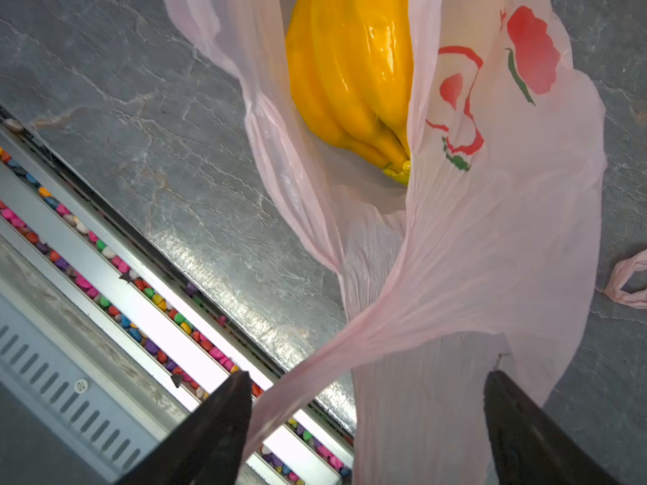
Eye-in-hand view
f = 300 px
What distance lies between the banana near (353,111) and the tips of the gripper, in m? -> 0.150
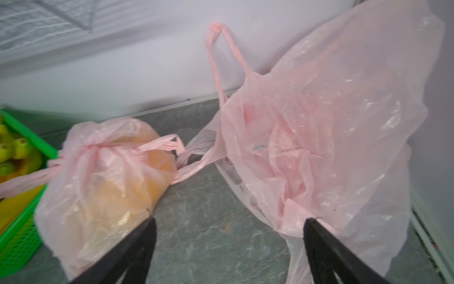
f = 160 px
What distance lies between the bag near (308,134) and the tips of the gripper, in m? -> 0.232
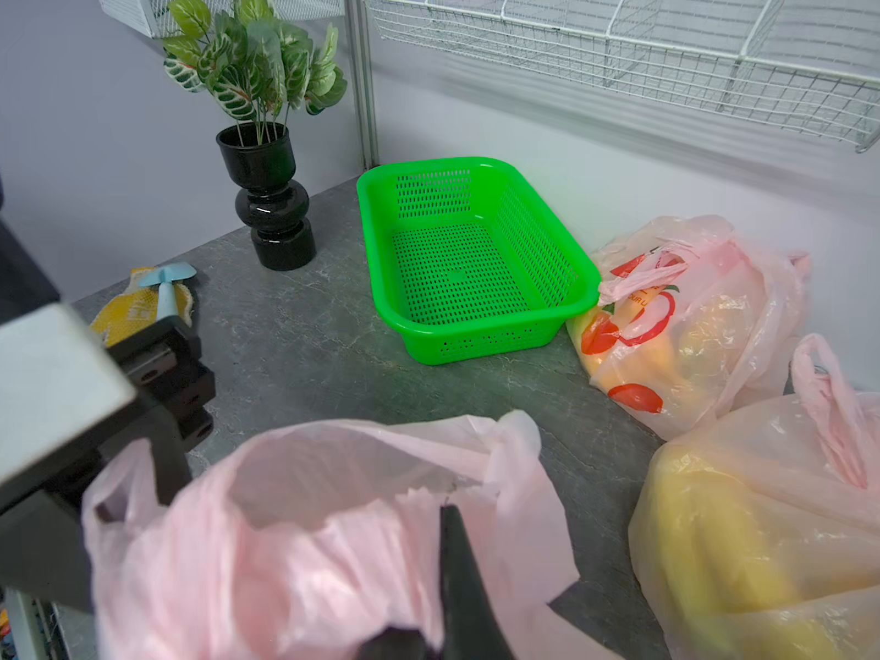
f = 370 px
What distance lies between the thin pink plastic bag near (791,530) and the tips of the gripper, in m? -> 0.290
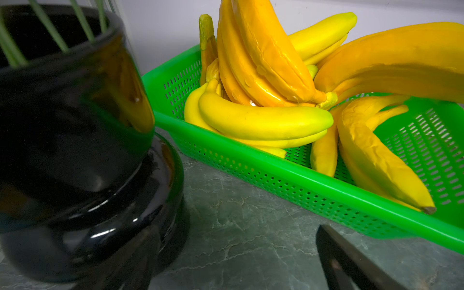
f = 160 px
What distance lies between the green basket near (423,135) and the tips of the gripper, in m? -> 0.292
